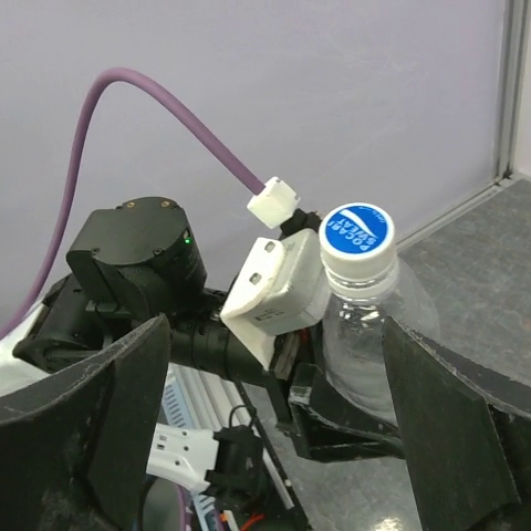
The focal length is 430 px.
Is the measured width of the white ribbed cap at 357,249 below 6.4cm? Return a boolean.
True

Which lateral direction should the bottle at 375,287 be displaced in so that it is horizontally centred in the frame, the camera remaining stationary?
left

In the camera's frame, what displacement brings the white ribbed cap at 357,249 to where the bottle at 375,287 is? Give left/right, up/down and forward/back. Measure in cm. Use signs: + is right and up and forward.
(0.9, -1.5, 1.0)

